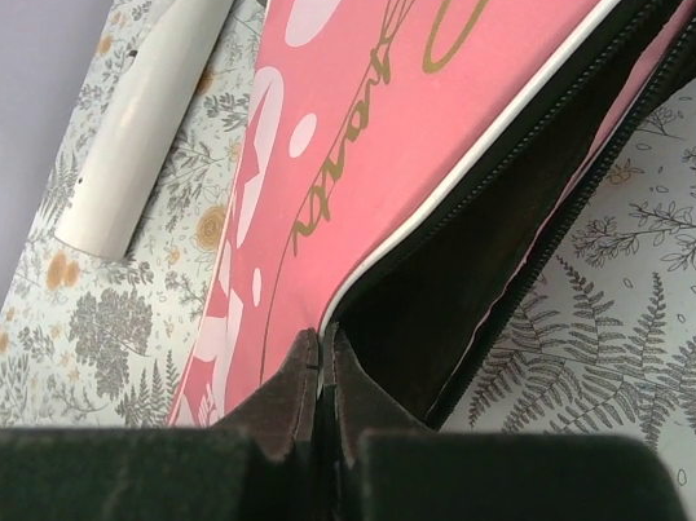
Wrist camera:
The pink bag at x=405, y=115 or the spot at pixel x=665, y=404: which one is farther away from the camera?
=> The spot at pixel x=665, y=404
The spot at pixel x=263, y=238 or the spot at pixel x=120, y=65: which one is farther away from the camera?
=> The spot at pixel x=120, y=65
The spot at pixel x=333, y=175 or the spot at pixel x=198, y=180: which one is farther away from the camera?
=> The spot at pixel x=198, y=180
